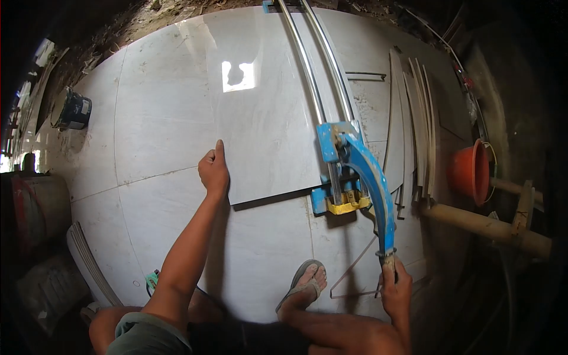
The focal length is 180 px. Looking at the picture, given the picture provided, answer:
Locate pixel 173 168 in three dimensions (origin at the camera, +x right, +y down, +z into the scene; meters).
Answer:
(-0.299, -0.064, 0.450)

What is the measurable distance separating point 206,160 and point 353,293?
65.7 cm

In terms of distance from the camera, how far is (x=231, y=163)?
0.433m

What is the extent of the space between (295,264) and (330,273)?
132 millimetres

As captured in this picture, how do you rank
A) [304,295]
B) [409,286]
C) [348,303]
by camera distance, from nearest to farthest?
[409,286], [304,295], [348,303]

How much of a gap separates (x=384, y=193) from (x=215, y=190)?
352 mm

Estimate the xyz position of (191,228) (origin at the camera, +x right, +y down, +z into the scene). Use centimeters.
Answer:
(-18.3, 7.9, 34.3)

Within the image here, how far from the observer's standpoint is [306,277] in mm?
495

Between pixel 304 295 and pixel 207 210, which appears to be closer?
pixel 207 210

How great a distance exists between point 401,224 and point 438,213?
162mm

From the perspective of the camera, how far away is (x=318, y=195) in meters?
0.480

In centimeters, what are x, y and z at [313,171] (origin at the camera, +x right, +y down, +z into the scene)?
(8.5, -5.1, 46.0)

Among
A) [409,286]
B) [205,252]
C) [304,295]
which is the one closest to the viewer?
[409,286]

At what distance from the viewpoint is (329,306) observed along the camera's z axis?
0.553 m

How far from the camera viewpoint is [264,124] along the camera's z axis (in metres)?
0.434

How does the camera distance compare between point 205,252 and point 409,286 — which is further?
point 205,252

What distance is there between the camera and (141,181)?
0.440 metres

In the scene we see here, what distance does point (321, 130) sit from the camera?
392 millimetres

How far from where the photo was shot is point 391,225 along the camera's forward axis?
29.0 cm

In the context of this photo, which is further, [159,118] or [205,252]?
[159,118]

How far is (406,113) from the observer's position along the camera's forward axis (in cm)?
49.3

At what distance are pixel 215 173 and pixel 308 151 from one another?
9.26 inches

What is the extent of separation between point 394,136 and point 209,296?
0.801 m
